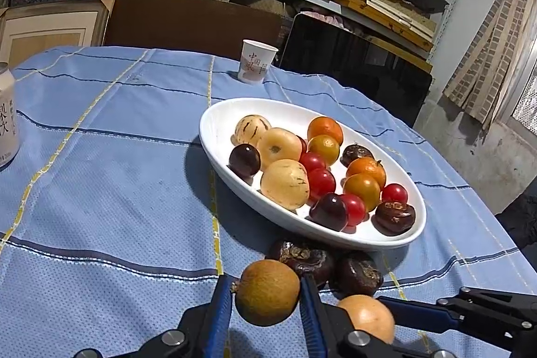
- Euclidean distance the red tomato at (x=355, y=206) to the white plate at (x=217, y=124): 16 cm.
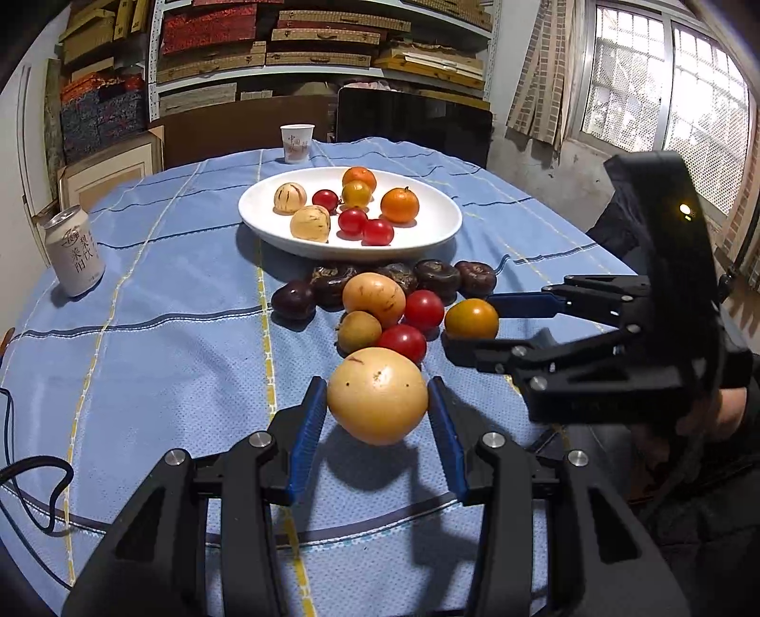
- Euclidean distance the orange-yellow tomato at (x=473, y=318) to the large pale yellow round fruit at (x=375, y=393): 11 cm.
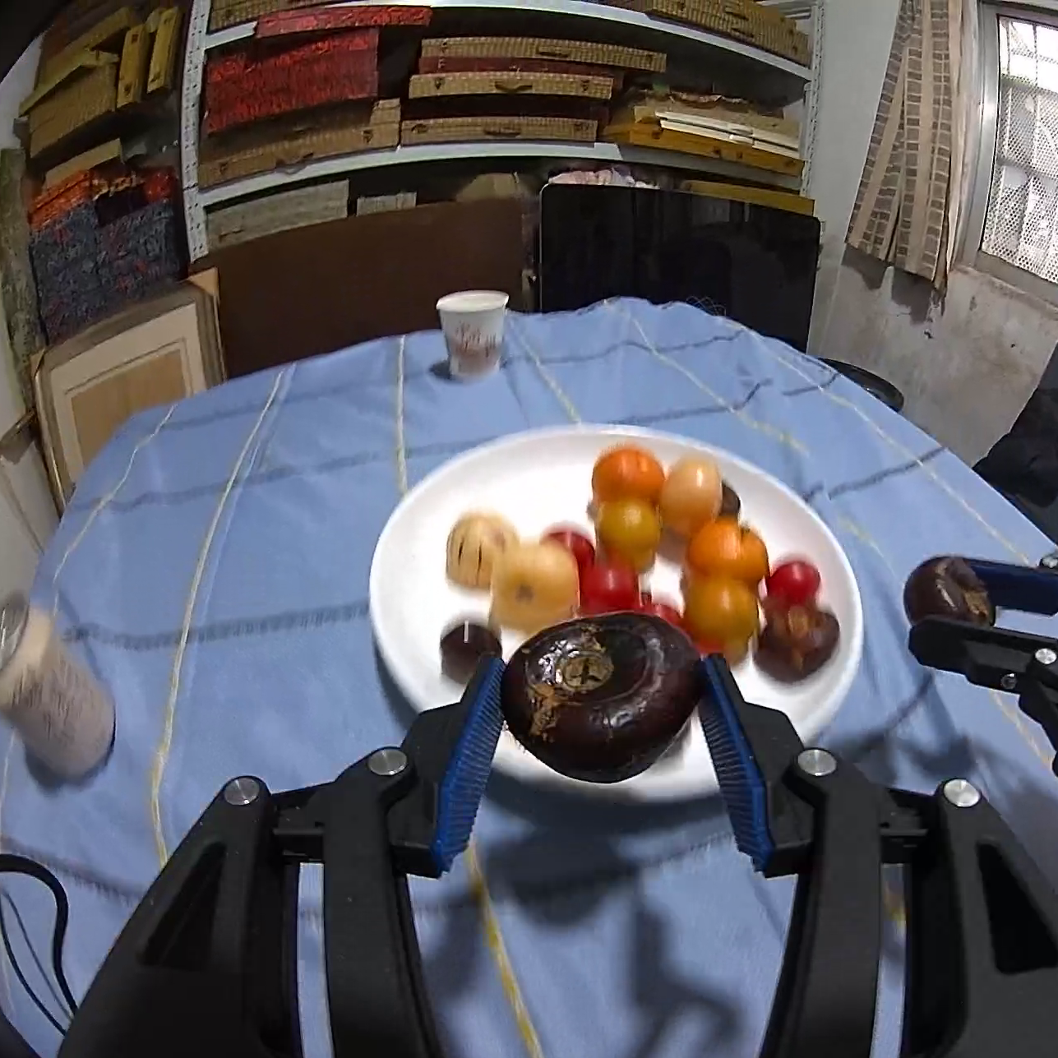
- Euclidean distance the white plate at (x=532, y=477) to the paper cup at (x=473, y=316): 23 cm.
